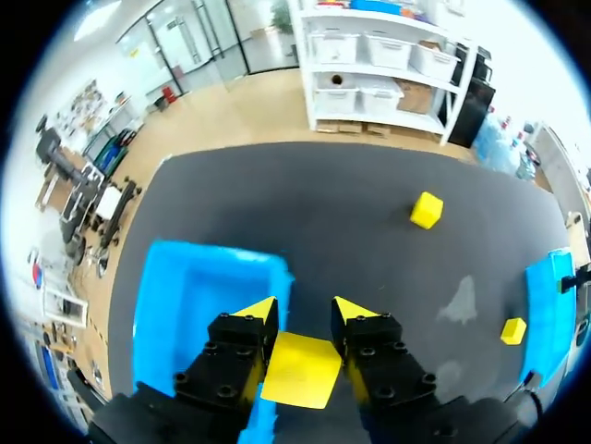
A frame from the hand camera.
Prompt: Next: the spot at column 463, row 145 or the spot at column 376, row 206, which is closer to the camera?
Response: the spot at column 376, row 206

Prompt: the depth at the yellow cube located at column 297, row 370?
Response: 7.6cm

Prompt: Looking at this photo, what's the depth of the spot at column 154, row 117?
Response: 244.6cm

Prompt: Is the camera more than 20cm away from the spot at column 291, row 174?
Response: yes

